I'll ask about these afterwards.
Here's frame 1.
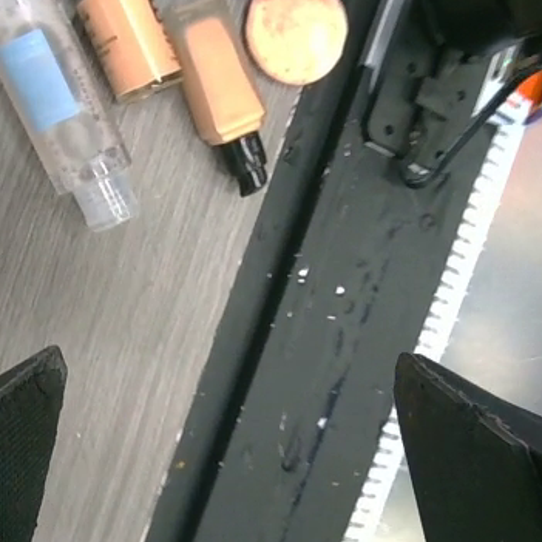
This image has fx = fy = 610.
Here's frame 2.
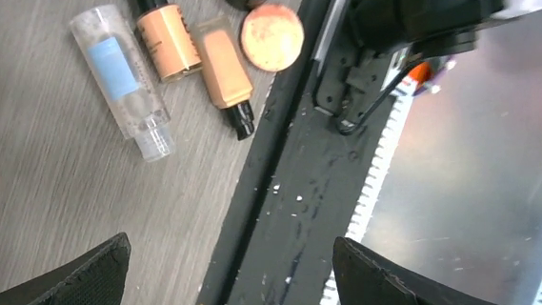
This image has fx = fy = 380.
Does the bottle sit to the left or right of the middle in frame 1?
left
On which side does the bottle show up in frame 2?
left
